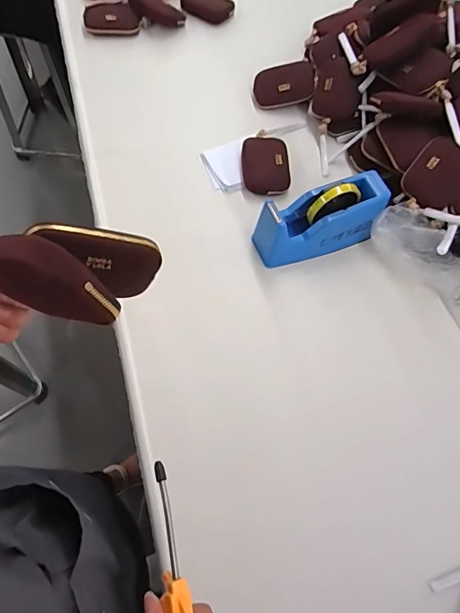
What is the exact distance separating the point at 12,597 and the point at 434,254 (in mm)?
673

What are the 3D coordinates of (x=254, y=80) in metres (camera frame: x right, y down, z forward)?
(0.048, -0.459, 0.844)

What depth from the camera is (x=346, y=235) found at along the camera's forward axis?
64.7cm

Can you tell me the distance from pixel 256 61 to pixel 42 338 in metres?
1.12

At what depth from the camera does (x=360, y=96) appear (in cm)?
77.0

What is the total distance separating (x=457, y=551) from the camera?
0.47m

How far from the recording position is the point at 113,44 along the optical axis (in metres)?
0.90

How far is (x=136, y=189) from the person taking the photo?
2.437 feet

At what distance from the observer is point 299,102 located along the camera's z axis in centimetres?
80.8

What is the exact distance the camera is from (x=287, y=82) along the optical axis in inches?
31.85

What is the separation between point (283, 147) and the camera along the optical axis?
73.6 centimetres

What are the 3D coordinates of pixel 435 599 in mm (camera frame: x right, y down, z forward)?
(244, 349, 441)

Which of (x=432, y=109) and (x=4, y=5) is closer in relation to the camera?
(x=432, y=109)

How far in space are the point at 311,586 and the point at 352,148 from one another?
72.8 cm

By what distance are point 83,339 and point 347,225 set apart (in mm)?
1114

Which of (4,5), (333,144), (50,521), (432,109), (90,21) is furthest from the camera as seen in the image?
(4,5)

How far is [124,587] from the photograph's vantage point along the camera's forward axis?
47.0cm

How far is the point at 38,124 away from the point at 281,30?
1.50m

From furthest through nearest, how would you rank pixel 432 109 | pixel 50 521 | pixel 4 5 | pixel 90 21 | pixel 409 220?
pixel 4 5 → pixel 90 21 → pixel 432 109 → pixel 409 220 → pixel 50 521

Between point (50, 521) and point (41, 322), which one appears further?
point (41, 322)

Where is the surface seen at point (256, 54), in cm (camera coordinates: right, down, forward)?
(5.5, -53.7, 89.0)

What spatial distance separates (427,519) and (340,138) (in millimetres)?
675

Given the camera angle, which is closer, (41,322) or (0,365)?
(0,365)
